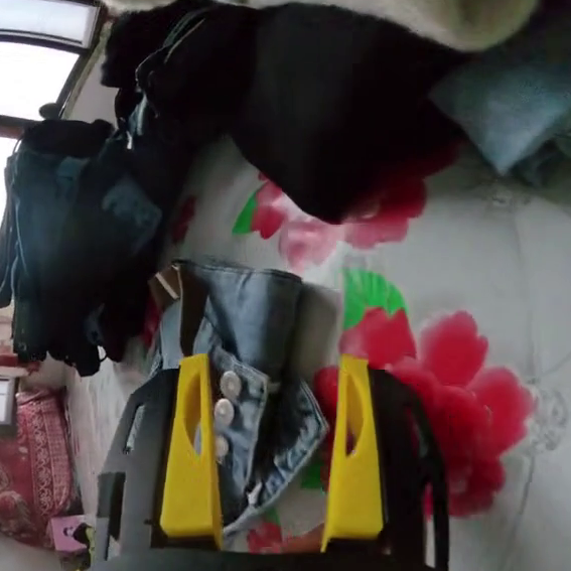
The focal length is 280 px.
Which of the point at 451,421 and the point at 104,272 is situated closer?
the point at 451,421

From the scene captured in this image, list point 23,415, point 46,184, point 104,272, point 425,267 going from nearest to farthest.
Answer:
1. point 425,267
2. point 46,184
3. point 104,272
4. point 23,415

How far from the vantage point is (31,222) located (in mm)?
334

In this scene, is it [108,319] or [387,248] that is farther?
[108,319]

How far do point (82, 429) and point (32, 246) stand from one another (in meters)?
1.20

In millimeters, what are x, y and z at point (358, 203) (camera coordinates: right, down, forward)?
(57, -65, 222)

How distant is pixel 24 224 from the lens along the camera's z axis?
33.0 cm

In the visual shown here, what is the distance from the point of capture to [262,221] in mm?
304

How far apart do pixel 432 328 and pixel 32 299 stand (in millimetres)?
564

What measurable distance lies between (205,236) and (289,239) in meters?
0.17

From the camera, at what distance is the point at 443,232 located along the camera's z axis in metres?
0.17

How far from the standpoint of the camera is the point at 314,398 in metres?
0.18

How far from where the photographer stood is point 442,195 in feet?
0.57

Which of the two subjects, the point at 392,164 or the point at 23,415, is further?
the point at 23,415

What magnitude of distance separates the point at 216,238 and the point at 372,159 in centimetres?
22.8

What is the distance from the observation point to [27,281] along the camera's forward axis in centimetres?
36.4

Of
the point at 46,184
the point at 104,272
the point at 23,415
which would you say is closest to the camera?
the point at 46,184

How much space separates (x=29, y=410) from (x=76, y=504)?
2.681 feet

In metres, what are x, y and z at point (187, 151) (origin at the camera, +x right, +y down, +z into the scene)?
(-0.161, -0.243, 0.468)

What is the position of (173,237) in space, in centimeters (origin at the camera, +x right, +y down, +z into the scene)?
(-19.0, -9.1, 47.6)

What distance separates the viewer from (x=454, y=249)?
0.536 ft

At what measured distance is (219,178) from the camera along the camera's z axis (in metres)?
0.40

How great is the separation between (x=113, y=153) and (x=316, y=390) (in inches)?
18.01
